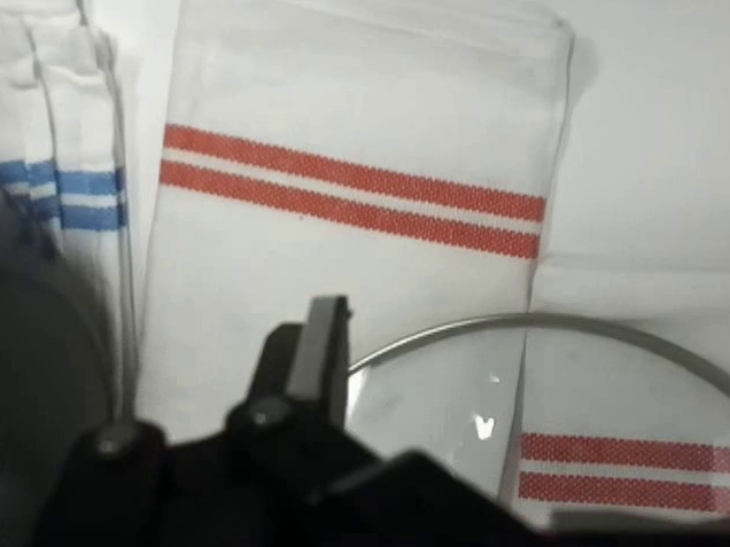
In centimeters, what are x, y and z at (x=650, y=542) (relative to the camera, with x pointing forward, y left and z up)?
(9.5, -3.2, -3.0)

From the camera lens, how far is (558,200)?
32.1 centimetres

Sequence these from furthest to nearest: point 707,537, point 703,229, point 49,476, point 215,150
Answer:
point 215,150 → point 703,229 → point 49,476 → point 707,537

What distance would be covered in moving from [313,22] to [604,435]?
0.652 ft

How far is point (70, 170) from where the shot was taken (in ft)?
1.179

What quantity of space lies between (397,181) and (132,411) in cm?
14.3

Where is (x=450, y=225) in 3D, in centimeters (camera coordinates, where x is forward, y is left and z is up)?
(32.7, -3.4, 1.9)

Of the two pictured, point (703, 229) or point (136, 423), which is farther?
point (703, 229)

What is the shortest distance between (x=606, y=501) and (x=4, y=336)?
0.218m

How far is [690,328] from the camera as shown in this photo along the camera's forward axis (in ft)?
1.020

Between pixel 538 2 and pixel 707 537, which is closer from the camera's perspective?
pixel 707 537

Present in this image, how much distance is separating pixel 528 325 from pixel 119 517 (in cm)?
24.0

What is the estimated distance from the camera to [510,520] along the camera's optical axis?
0.295 feet

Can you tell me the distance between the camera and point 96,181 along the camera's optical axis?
1.167 ft

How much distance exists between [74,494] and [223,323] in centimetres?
24.2

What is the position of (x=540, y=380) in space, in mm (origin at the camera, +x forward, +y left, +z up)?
(322, -67, -41)

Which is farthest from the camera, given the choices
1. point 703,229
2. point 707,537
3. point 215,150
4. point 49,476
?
point 215,150

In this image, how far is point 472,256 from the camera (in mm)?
326

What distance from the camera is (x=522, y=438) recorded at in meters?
0.323

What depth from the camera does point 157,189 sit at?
0.346 metres

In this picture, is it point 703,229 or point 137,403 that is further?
point 137,403

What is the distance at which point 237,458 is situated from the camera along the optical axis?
0.370ft

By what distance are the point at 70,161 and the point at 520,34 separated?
193 mm
